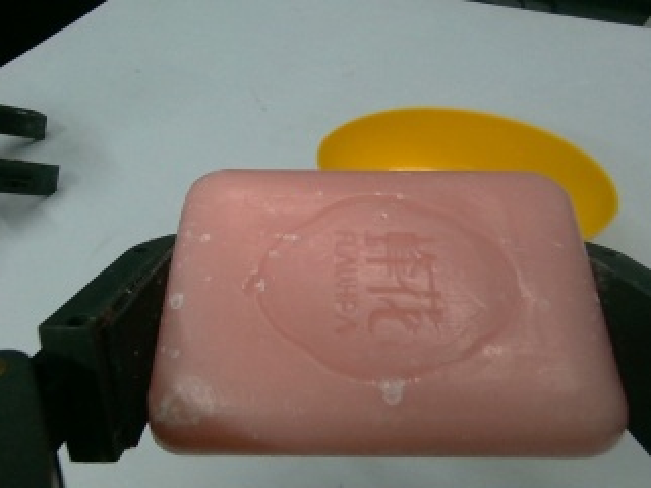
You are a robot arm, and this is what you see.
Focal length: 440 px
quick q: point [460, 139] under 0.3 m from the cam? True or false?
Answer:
true
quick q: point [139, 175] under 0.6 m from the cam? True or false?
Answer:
true
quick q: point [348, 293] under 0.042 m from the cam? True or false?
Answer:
false
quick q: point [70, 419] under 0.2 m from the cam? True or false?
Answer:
true
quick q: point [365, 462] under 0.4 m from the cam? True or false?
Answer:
true
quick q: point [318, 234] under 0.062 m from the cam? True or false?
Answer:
false
